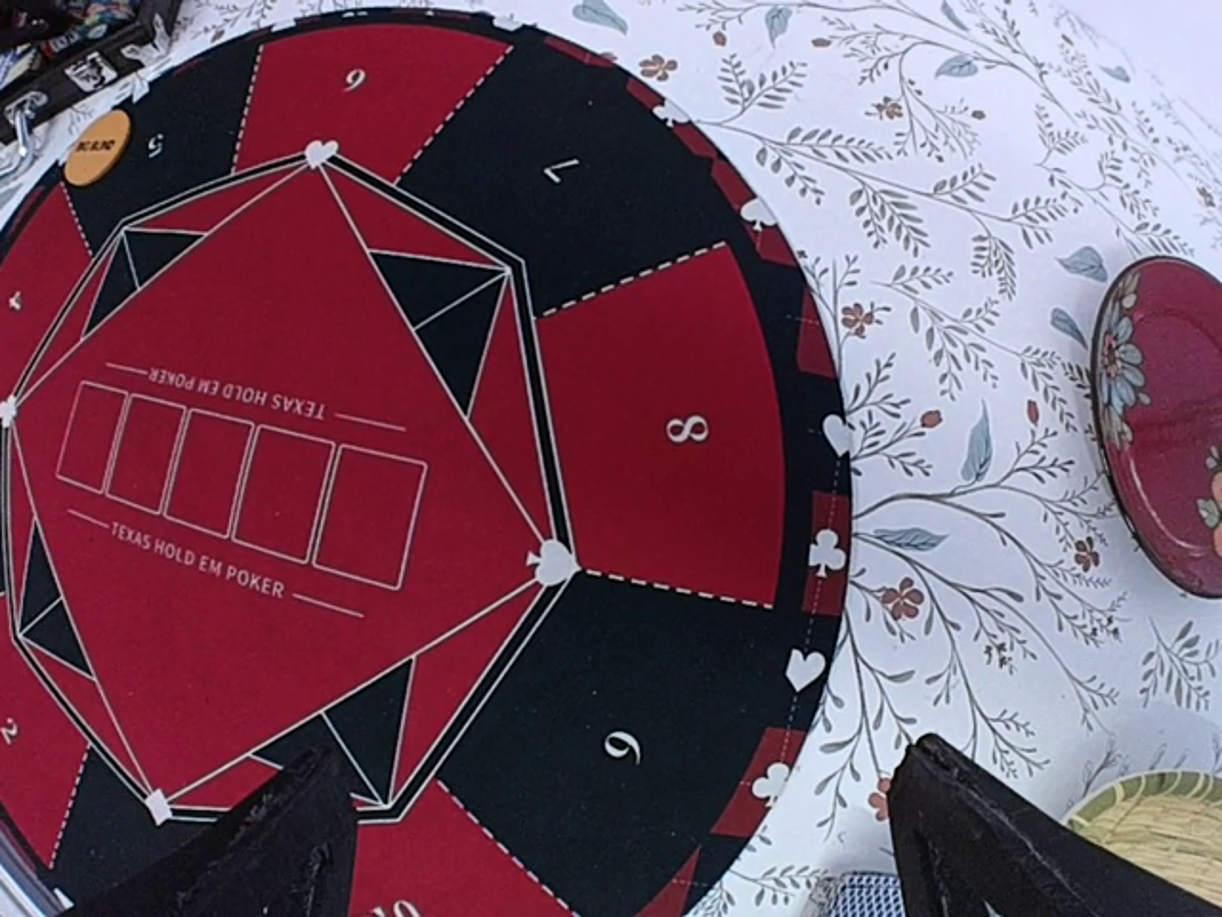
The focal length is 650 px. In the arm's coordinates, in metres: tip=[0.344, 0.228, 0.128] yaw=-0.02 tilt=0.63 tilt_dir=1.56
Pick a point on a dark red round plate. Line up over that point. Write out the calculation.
Dark red round plate: at (1156, 371)
Spot straight below the gripper: (622, 677)
Error right in the picture ≈ 0.245 m
Error up in the picture ≈ 0.108 m
Picture right, in the arm's axes = (cos(yaw), sin(yaw)) = (cos(-0.02), sin(-0.02)) = (1.000, -0.020)
Picture up, in the arm's axes = (-sin(yaw), cos(yaw)) = (0.020, 1.000)
Move = error right × picture right + error up × picture up = 0.245 × (1.000, -0.020) + 0.108 × (0.020, 1.000) = (0.247, 0.103) m
New position = tip + move = (0.344, 0.228) + (0.247, 0.103) = (0.591, 0.331) m
Distance to move = √(0.247² + 0.103²) = 0.268 m
Lined up before the move (within 0.02 m)? 0.268 ≥ 0.02, so no
